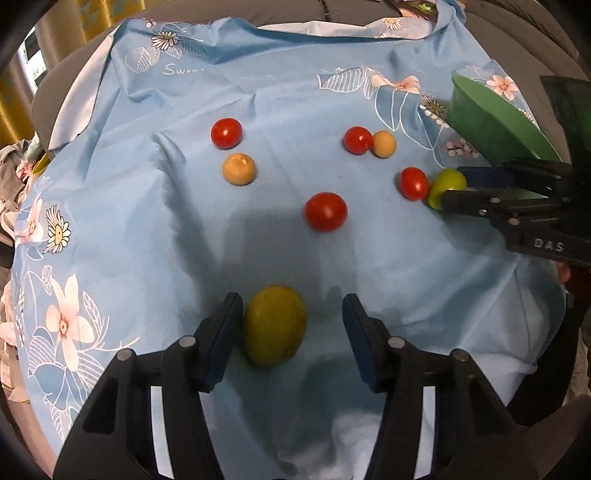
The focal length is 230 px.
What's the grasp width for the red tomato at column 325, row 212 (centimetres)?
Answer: 2.9 centimetres.
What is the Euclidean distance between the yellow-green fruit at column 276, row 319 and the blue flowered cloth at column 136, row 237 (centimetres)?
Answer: 12.9 centimetres.
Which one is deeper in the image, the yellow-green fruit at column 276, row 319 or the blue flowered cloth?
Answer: The blue flowered cloth.
